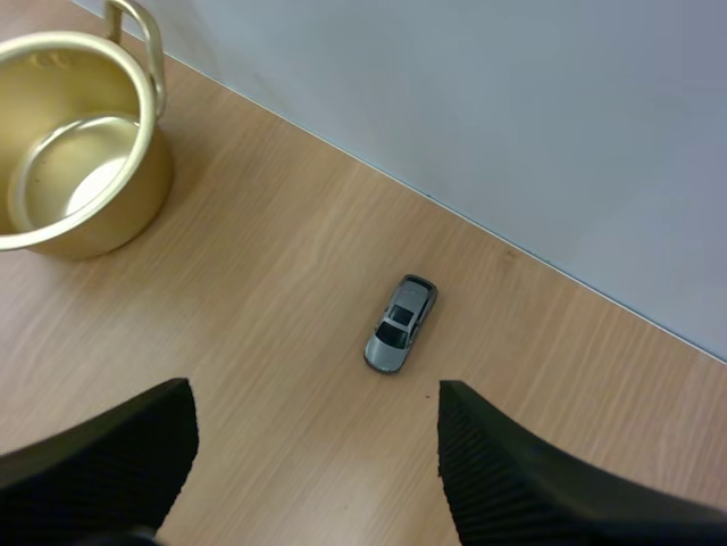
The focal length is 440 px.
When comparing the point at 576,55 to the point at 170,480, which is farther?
the point at 576,55

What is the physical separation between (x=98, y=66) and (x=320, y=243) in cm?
21.0

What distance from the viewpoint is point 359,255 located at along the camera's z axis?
316 mm

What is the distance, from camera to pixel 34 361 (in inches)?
12.09

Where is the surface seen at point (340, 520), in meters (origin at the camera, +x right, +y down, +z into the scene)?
(-0.016, 0.146, 0.263)

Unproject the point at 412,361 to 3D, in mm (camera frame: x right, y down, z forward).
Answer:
(31, 55, 290)

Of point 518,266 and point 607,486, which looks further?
point 518,266

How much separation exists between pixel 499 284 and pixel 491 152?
0.327 feet

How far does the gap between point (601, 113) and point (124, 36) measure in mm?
415

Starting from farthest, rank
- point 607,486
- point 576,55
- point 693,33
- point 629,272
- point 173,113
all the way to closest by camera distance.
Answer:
point 173,113, point 629,272, point 576,55, point 693,33, point 607,486

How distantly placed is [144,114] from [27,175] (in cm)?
14.9

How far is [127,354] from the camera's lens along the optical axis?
0.999ft

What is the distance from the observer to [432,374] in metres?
0.29

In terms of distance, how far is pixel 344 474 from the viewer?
271 millimetres

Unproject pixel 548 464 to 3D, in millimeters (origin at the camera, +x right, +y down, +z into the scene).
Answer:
(30, 31, 72)

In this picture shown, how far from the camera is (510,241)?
1.018 ft

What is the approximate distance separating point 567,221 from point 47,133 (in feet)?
1.31

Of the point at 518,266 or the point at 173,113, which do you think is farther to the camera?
the point at 173,113

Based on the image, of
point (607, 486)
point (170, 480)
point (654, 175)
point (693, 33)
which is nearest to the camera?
point (607, 486)

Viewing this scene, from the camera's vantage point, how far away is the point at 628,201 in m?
0.21

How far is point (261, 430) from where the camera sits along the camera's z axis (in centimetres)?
28.3

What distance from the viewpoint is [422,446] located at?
27.3 centimetres

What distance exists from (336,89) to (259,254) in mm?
126
